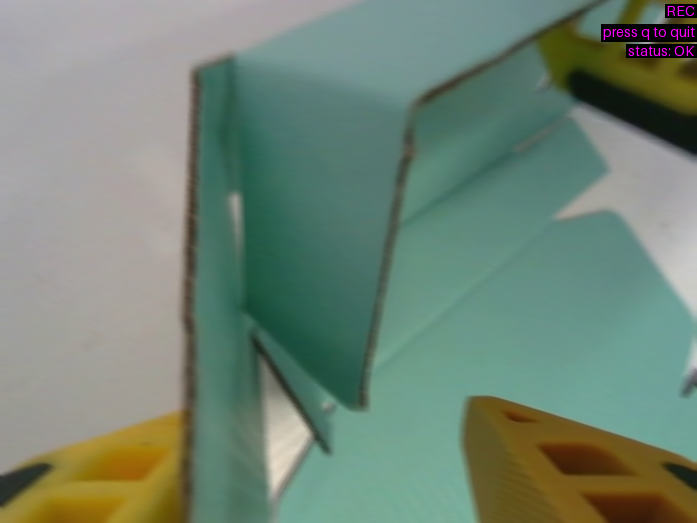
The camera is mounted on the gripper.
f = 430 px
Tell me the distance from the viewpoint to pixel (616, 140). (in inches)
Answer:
9 inches
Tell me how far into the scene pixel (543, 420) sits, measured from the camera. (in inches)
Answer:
3 inches
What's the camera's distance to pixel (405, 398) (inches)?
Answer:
6 inches
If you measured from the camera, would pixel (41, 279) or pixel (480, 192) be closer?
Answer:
pixel (41, 279)
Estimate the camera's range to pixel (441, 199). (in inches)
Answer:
7 inches
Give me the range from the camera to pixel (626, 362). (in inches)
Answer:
8 inches
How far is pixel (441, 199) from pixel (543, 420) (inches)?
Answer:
5 inches
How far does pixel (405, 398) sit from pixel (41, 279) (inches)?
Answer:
5 inches
